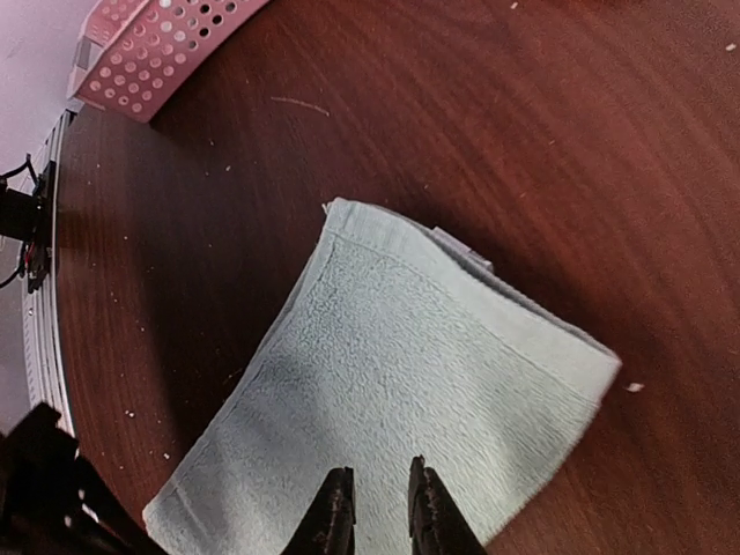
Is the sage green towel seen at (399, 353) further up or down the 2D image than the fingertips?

up

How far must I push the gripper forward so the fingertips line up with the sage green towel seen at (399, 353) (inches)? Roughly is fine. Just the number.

3

